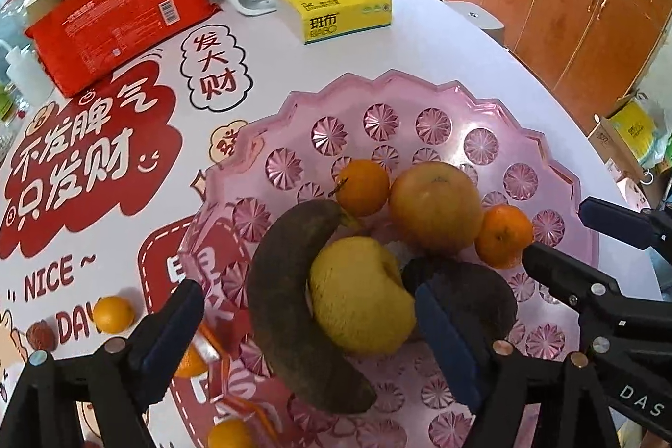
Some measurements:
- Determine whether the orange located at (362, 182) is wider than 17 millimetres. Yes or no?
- Yes.
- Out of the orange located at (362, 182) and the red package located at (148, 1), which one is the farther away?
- The red package is more distant.
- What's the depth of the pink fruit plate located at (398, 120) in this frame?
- The camera is 221 millimetres from the pink fruit plate located at (398, 120).
